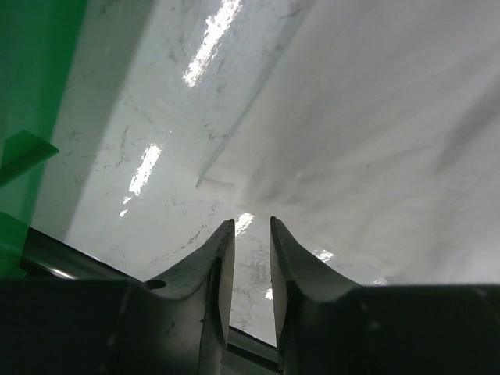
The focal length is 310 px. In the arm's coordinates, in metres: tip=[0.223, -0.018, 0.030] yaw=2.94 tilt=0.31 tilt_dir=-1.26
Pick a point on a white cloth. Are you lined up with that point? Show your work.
White cloth: pixel (365, 144)
Where the gripper would land: (258, 196)
Offset right in the image ≈ 0.050 m
Offset up in the image ≈ 0.037 m
Image right, in the arm's axes = (cos(yaw), sin(yaw)) = (cos(2.94), sin(2.94)) = (-0.980, 0.200)
Image up, in the arm's axes = (-sin(yaw), cos(yaw)) = (-0.200, -0.980)
Move = offset right · image right + offset up · image up = 0.050 · (-0.980, 0.200) + 0.037 · (-0.200, -0.980) = (-0.056, -0.026) m
Goal = tip + move = (0.223, -0.018) + (-0.056, -0.026) = (0.167, -0.044) m
Distance to move = √((-0.056)² + (-0.026)²) = 0.062 m
Lined up (within 0.02 m)? 0.062 ≥ 0.02, so no
